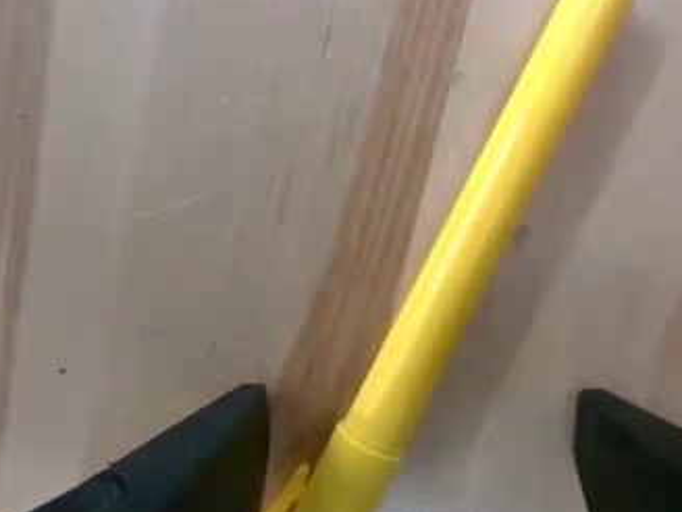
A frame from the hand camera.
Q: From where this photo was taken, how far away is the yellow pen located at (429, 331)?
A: roughly 3.5 in
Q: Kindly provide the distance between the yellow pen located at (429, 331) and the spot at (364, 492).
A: roughly 0.9 in
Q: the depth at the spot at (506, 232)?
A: roughly 3.5 in
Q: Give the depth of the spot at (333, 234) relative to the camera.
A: roughly 3.8 in
